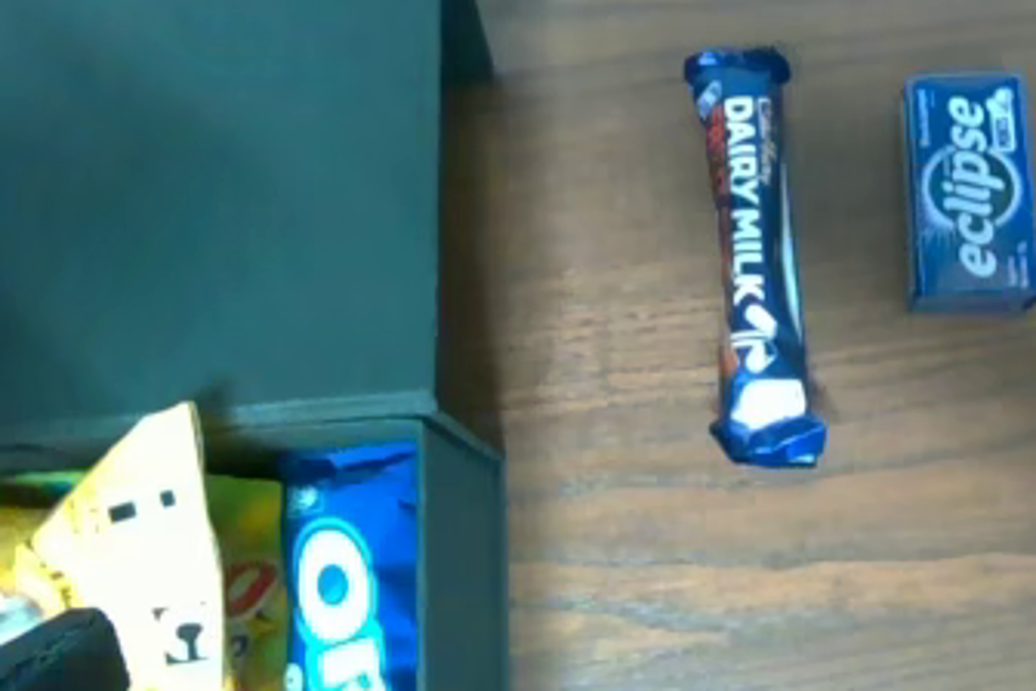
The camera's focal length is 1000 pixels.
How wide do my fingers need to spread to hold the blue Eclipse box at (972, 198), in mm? 38mm
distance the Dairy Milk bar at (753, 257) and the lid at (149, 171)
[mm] 186mm
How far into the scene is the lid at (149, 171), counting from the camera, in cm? 29.9cm
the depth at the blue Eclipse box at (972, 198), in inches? 12.6in
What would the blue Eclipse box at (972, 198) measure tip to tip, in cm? 7.9cm
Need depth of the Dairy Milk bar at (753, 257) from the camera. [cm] 31.7cm
